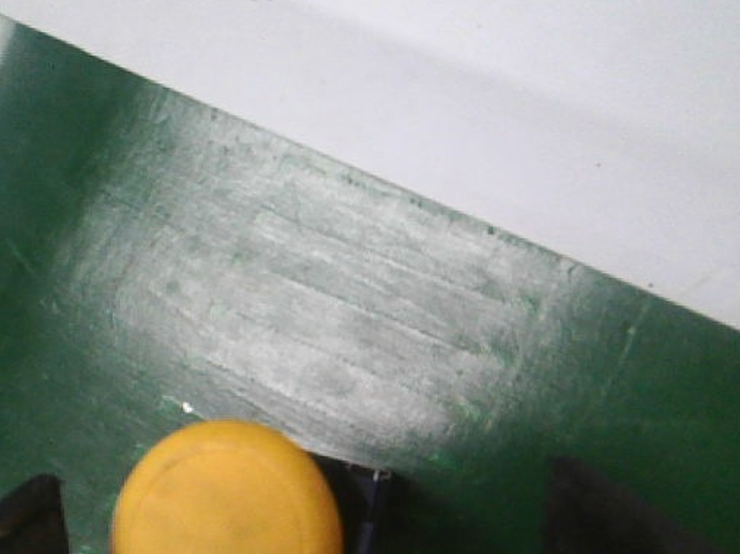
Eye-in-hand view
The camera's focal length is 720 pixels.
Prompt: Is the yellow button inside 3 cm of the manipulator's finger tips?
(a) No
(b) Yes
Response: b

